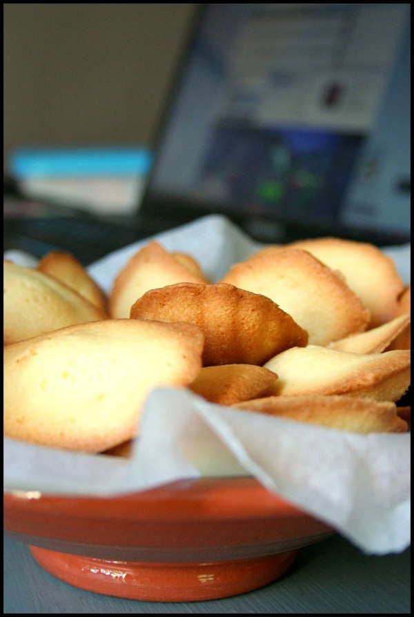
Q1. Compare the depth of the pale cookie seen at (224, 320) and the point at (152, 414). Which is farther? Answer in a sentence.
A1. Of the pale cookie seen at (224, 320) and the point at (152, 414), the more distant from the viewpoint is the pale cookie seen at (224, 320).

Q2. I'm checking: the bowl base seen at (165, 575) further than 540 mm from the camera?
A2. no

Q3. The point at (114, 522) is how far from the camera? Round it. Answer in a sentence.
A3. The range from the camera to the point at (114, 522) is 36 cm.

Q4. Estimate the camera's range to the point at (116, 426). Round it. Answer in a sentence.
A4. Relative to the camera, the point at (116, 426) sits at a depth of 37 cm.

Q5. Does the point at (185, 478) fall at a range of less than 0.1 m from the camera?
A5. no

